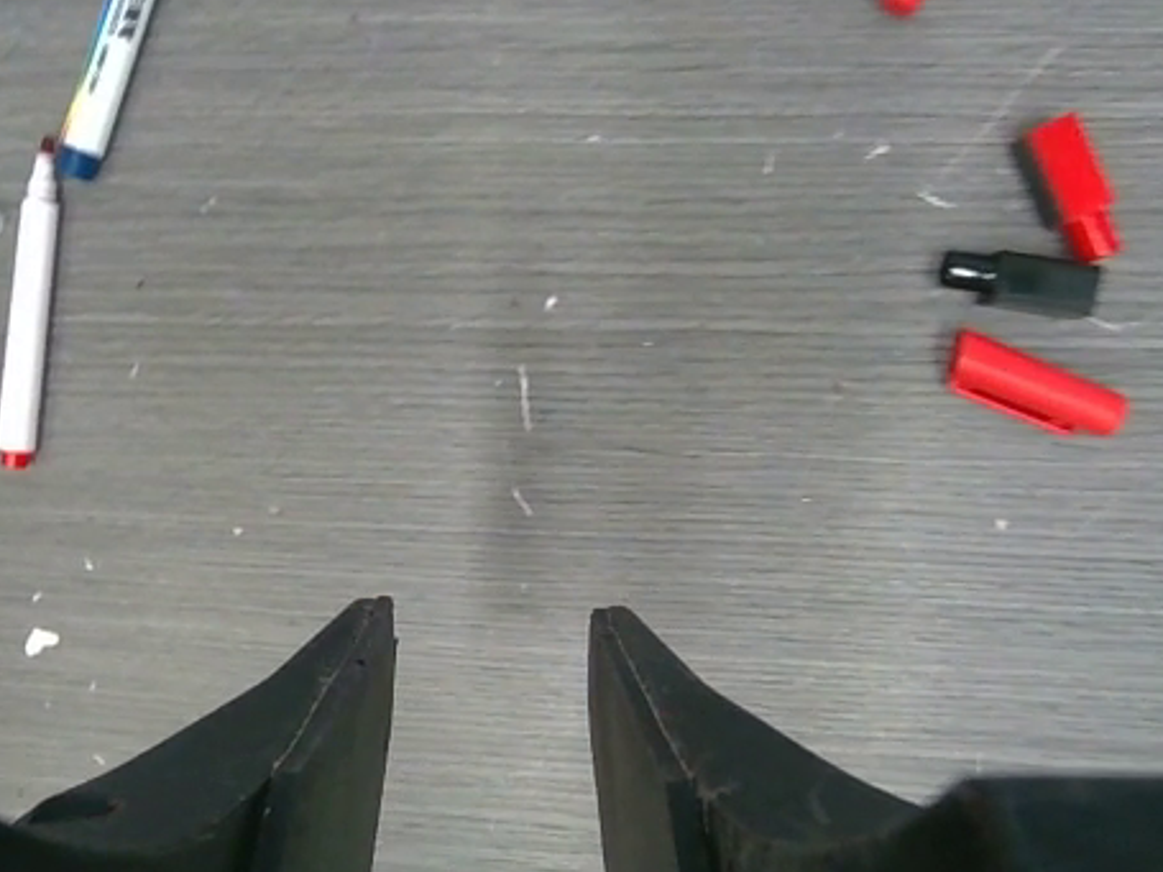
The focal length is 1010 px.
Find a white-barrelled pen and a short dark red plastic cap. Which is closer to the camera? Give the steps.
White-barrelled pen: at (42, 216), depth ≈ 26.1 cm
Short dark red plastic cap: at (990, 374), depth ≈ 23.5 cm
Comparison: 23.5 < 26.1
Closer to the camera: short dark red plastic cap
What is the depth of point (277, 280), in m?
0.263
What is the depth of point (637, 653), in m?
0.118
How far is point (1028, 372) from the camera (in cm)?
23.3
